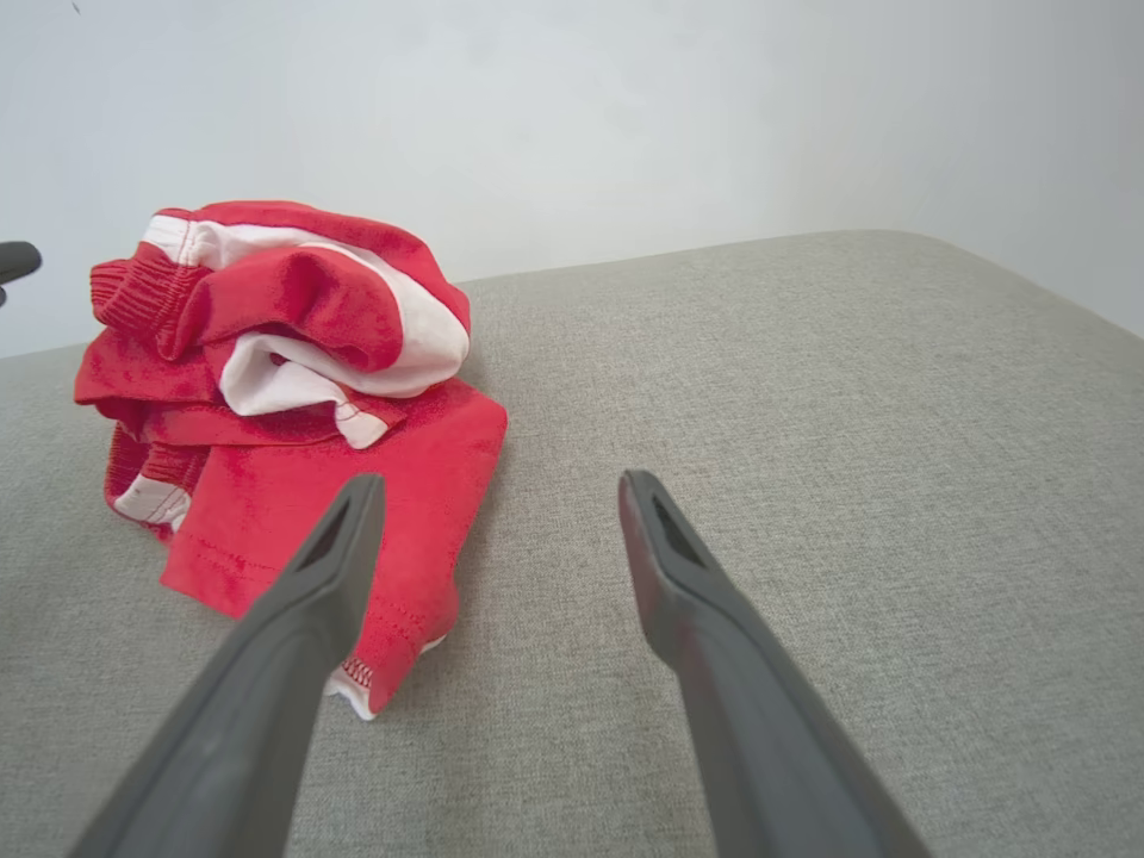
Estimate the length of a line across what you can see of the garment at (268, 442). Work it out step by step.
Physical size ≈ 15.6 cm
Opposite edges: (76, 392), (480, 499)
Size in the image = √((480 - 76)² + (499 - 392)²) = 418 px
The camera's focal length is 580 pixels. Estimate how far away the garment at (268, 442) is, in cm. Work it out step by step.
Distance from the camera = focal length · physical size / size in the image = 580 · 15.6 / 418 = 21.6 cm
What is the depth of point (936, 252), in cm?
40.9
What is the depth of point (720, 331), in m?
0.321
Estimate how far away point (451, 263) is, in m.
0.639
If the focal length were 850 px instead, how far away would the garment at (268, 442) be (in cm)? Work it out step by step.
Distance from the camera = focal length · physical size / size in the image = 850 · 15.6 / 418 = 31.7 cm
